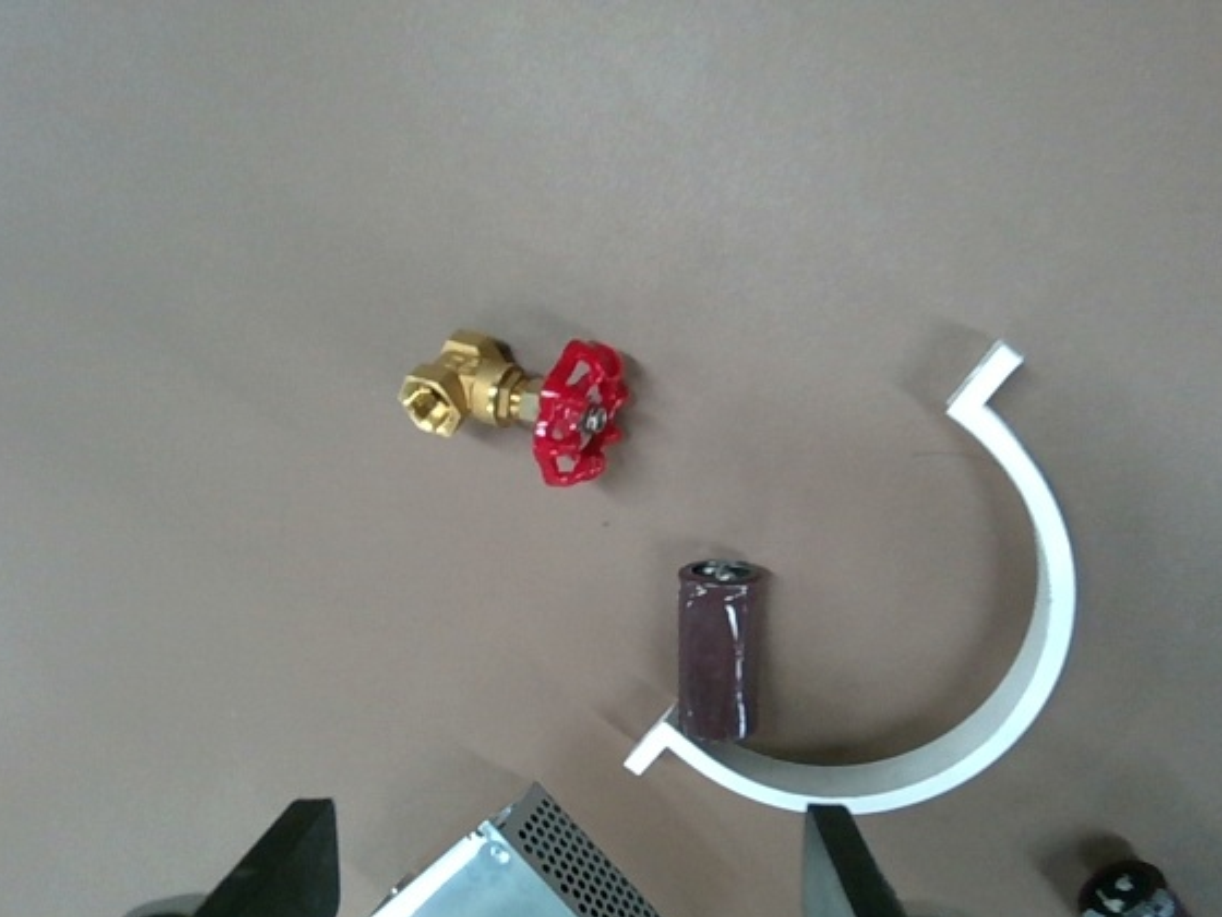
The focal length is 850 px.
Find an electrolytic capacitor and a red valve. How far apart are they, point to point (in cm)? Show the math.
Electrolytic capacitor: pixel (719, 590), depth ≈ 29.6 cm
Red valve: pixel (583, 394), depth ≈ 27.6 cm
Offset in the image plane ≈ 8.0 cm
Depth offset = 29.6 - 27.6 = 2.0 cm
Straight-line distance = √(offset in the image plane² + depth offset²) = √(8.0² + 2.0²) = 8.2 cm
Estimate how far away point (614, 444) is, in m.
0.32
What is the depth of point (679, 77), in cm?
28.2
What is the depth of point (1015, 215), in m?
0.26
